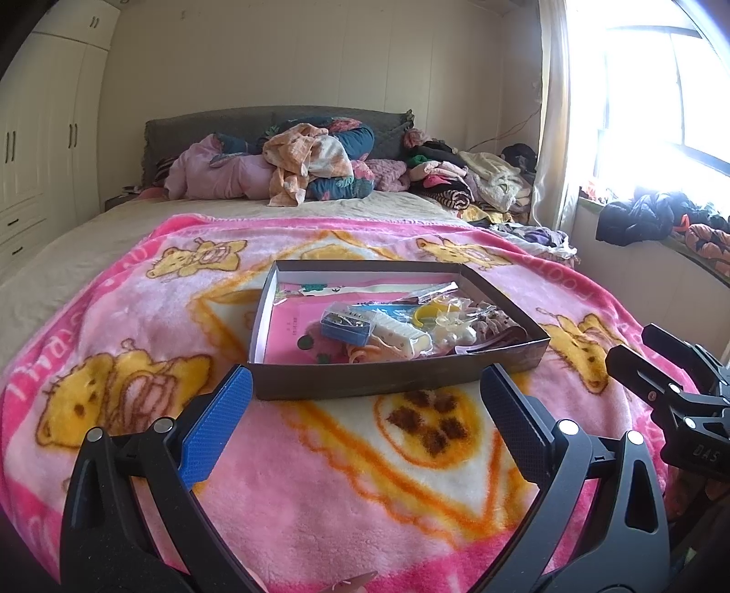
Input: Which of the spot at (561, 262) and the spot at (486, 487) is at the front, depth-wise?
Output: The spot at (486, 487)
Input: Estimate the camera's range to the spot at (553, 203).
Output: 151.6 centimetres
Input: Which is the far one, the spot at (514, 307) or the spot at (358, 220)?
Output: The spot at (358, 220)
Input: Check whether the distance from the camera to the spot at (418, 354) is below 50 centimetres.
Output: Yes
